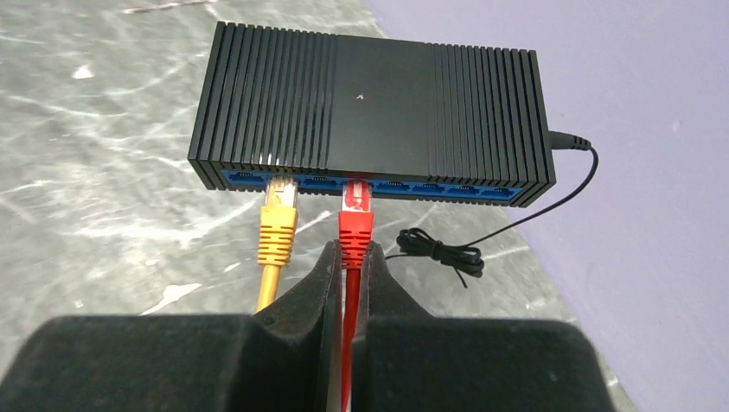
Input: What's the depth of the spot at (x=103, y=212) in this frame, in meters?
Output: 0.252 m
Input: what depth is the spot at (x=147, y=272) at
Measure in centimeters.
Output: 25.0 cm
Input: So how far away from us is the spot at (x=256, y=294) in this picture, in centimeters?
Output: 26.8 cm
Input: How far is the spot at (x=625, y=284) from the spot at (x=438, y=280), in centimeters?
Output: 15.7 cm
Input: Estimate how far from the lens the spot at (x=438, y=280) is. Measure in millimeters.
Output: 322 mm
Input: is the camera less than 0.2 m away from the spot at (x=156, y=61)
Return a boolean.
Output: false
